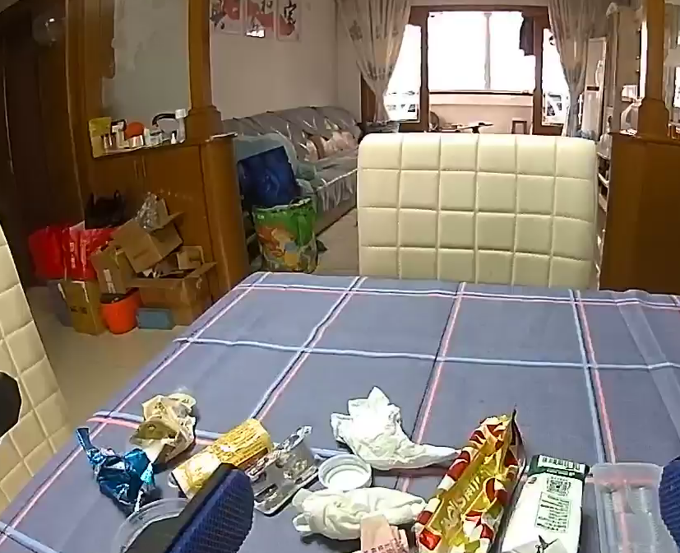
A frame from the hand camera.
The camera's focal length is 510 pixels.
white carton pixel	(542, 543)
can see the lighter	no
